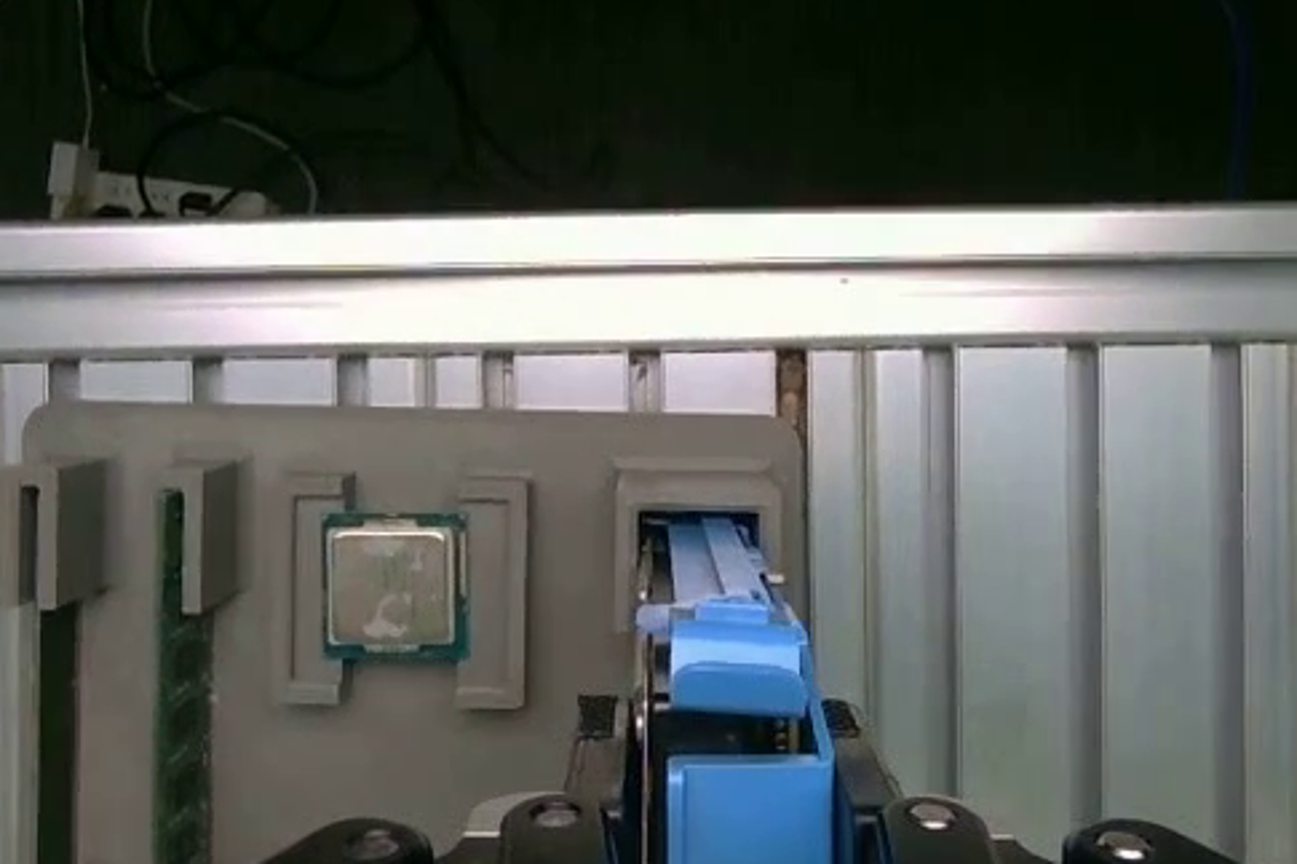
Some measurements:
Suppose a robot drags the grey parts tray at (322, 742) a little to the left. Relative to the image, is that away from the centre or toward the centre? -> away from the centre
The processor chip at (391, 563) would fall on which page of a book spread, left or right, if the image is printed mirrored? -> right
Could the gripper sweep through the whole left half of the photo and hit the processor chip at (391, 563)? -> yes
